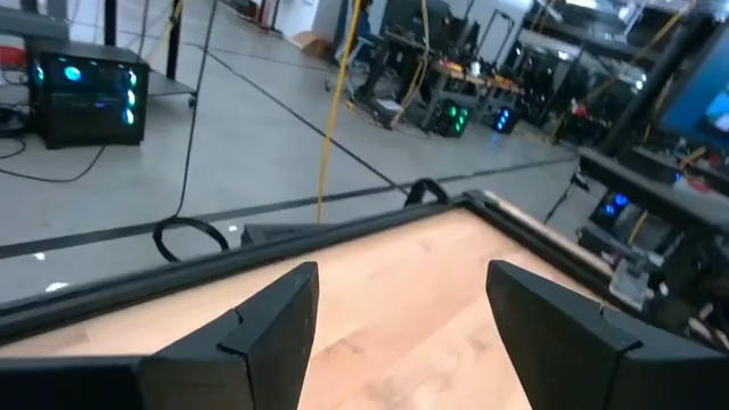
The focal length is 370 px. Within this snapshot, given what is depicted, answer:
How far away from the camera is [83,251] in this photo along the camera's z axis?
4.457 feet

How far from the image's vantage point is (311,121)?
11.682 ft

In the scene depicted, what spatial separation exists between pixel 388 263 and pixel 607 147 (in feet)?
2.939

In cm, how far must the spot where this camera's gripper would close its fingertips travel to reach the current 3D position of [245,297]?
27.0

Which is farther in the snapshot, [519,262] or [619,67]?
[619,67]

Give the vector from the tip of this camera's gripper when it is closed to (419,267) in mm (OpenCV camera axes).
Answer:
(59, 58, 377)

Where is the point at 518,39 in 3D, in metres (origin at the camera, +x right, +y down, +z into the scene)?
(2.169, -2.429, 5.247)

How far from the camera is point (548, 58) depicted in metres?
5.207

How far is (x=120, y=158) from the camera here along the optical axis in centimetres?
195.1

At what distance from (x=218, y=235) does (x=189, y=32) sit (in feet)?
13.375

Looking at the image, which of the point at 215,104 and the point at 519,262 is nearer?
the point at 519,262

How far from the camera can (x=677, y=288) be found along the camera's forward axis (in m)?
0.545

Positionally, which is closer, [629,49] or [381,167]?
[381,167]

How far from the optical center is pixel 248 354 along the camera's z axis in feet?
0.194

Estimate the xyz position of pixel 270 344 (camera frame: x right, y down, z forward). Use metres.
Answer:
(-0.018, 0.025, 0.068)

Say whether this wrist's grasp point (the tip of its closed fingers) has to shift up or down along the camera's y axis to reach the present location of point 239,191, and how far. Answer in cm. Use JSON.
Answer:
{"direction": "up", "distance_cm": 11.4}

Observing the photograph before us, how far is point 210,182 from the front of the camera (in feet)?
6.723

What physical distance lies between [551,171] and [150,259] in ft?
16.549

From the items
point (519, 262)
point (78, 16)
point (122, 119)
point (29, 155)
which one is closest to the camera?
point (519, 262)

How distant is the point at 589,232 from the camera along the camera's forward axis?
10.050 ft

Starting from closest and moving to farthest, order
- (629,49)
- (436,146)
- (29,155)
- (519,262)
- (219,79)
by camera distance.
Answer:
(519,262) < (29,155) < (219,79) < (436,146) < (629,49)

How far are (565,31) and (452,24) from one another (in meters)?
2.009

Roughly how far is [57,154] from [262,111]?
173.4cm

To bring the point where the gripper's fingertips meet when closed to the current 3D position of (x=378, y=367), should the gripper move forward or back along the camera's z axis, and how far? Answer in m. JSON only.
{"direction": "forward", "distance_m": 0.216}

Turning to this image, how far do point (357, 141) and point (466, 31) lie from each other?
2395mm

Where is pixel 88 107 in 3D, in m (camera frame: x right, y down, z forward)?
(-1.435, -0.520, 1.875)

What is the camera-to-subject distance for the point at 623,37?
4.894 meters
